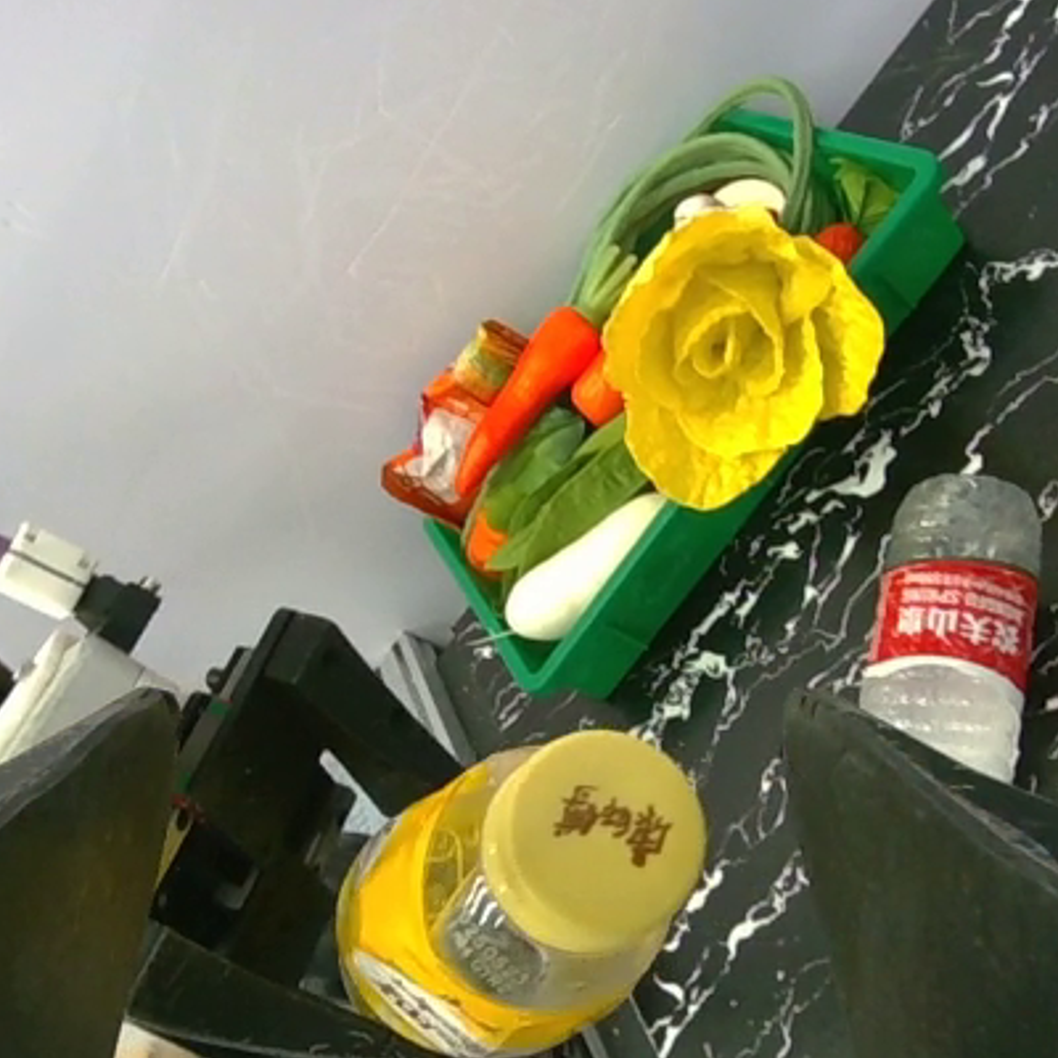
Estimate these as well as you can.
The bottle at (x=958, y=591) is at a depth of 431 millimeters.
To grasp the yellow cap at (x=596, y=823), the gripper must open about 31 millimeters.
From where the picture was taken, the yellow cap at (x=596, y=823) is about 144 millimeters away.
